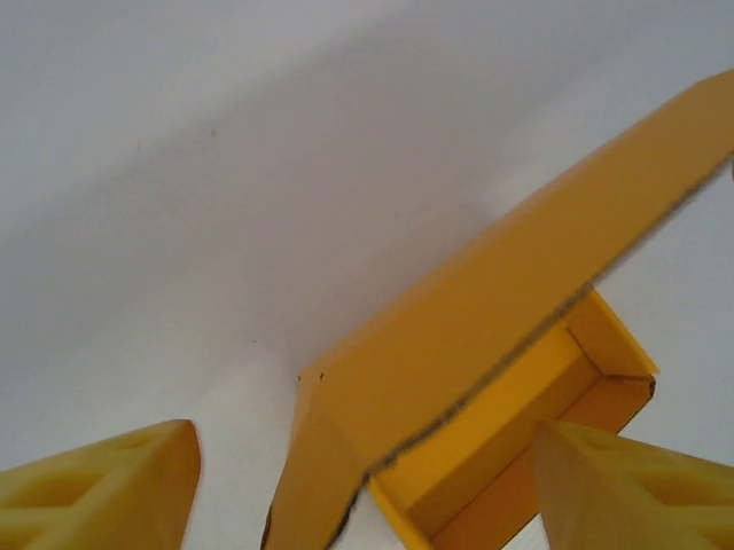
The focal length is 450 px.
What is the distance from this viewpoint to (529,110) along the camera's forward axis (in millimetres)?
285

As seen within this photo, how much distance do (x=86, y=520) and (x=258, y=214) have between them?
0.196 meters

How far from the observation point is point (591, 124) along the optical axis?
0.291m

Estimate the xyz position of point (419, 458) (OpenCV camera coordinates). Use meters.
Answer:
(0.029, 0.093, 0.227)

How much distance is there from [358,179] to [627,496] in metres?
0.214

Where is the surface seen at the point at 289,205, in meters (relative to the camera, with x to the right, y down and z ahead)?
(-0.040, -0.038, 0.246)

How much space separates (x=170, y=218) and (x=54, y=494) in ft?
0.602

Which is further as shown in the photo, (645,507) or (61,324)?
(61,324)

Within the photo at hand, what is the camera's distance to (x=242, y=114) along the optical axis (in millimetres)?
251

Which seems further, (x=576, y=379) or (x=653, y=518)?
(x=576, y=379)

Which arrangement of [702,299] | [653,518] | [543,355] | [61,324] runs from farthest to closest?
[702,299] > [543,355] > [61,324] > [653,518]

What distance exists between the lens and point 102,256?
0.225 metres

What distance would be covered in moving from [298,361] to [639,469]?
0.586 feet

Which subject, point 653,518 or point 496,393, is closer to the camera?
point 653,518

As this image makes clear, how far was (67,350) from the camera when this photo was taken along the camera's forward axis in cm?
21.4

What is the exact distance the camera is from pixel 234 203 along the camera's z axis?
24.1 cm

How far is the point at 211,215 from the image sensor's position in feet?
0.781

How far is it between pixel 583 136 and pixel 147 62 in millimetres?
267

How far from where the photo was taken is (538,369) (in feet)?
0.804

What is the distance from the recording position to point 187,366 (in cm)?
22.2

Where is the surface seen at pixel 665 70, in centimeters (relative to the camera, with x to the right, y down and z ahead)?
(21.1, -14.3, 31.1)

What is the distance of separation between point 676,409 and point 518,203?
0.153m

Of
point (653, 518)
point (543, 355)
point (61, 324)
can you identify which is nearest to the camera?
point (653, 518)
